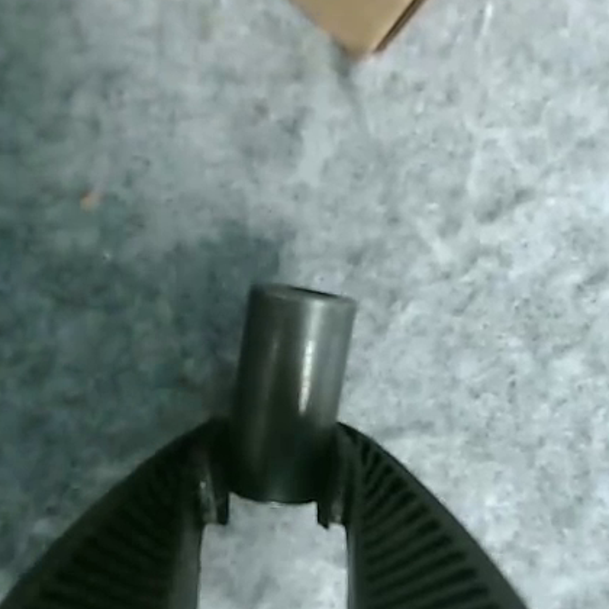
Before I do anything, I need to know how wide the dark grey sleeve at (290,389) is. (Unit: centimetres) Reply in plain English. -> To grasp the dark grey sleeve at (290,389), the gripper must open about 1.8 centimetres.
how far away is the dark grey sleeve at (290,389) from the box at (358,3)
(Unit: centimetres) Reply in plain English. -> distance from the box at (358,3) to the dark grey sleeve at (290,389) is roughly 7.9 centimetres
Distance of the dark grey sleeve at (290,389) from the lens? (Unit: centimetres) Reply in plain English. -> The distance from the camera to the dark grey sleeve at (290,389) is 11.1 centimetres.
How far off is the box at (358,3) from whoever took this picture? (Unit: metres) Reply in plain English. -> Along the camera's viewing axis, the box at (358,3) is 0.131 metres out.
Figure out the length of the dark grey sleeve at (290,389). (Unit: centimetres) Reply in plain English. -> The physical length of the dark grey sleeve at (290,389) comes to roughly 3.7 centimetres.
